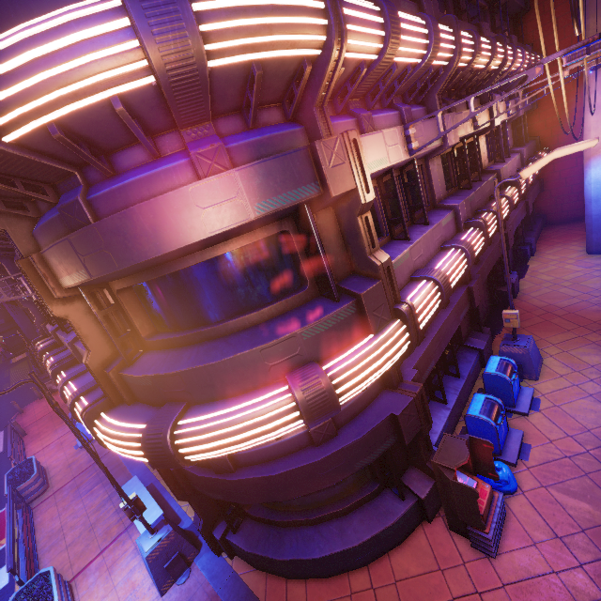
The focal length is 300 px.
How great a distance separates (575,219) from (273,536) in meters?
23.4

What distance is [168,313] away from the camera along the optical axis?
17.0 feet

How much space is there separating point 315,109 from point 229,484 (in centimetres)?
642

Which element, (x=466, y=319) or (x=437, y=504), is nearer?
(x=437, y=504)

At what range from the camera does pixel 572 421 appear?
734 cm

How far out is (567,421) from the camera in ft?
24.2

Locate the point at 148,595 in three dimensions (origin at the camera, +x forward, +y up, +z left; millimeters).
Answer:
(7012, -6891, 3539)

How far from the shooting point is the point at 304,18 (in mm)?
3490

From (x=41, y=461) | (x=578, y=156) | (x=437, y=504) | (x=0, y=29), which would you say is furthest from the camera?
(x=578, y=156)

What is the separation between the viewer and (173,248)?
3.88 m

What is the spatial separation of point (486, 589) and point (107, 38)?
928 cm

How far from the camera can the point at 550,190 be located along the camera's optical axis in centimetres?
1855

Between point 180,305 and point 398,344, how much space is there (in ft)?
12.0

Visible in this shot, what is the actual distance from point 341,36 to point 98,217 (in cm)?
403

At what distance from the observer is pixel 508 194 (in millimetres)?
10383

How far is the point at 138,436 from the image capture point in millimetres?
4645

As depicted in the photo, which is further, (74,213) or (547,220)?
(547,220)

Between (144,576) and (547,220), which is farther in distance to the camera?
(547,220)

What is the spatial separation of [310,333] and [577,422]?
24.7 feet

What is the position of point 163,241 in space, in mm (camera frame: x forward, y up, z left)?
(3848, 751, 1749)

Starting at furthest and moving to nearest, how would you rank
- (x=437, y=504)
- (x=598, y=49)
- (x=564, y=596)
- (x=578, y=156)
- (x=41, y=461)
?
(x=578, y=156) → (x=41, y=461) → (x=437, y=504) → (x=564, y=596) → (x=598, y=49)

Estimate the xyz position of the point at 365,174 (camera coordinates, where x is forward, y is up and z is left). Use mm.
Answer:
(4551, 1913, -988)

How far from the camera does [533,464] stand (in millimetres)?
6754
